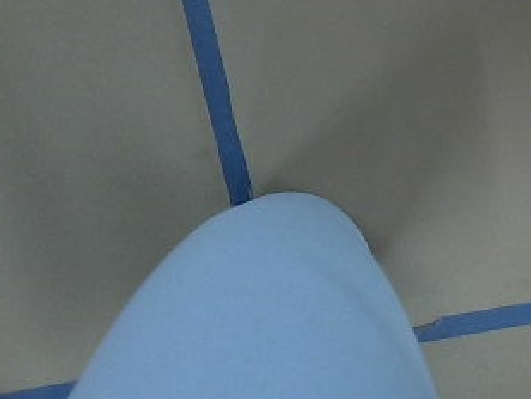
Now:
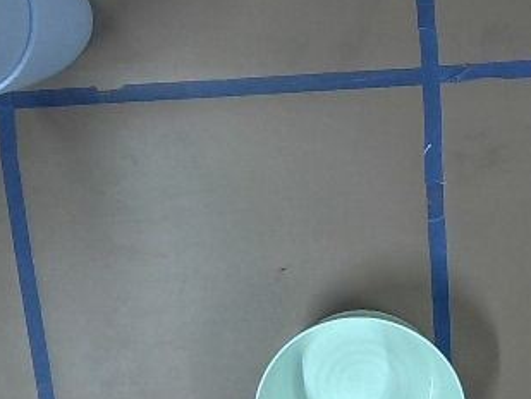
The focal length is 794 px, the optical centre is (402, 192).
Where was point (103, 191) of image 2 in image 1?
out of view
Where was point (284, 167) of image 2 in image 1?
out of view
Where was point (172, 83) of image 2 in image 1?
[504, 307]
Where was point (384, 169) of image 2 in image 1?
out of view
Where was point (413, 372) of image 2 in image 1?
out of view
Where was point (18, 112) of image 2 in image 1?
hidden
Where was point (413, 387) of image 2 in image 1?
out of view
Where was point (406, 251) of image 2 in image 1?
out of view
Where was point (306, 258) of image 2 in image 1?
out of view
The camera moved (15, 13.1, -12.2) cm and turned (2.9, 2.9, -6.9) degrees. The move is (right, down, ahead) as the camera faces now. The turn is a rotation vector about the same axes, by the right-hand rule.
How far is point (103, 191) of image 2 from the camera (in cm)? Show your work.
In image 1: out of view, so can't triangulate
Depth ≈ 46.5 cm
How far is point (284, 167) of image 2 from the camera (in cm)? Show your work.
In image 1: out of view, so can't triangulate
Depth ≈ 46.3 cm
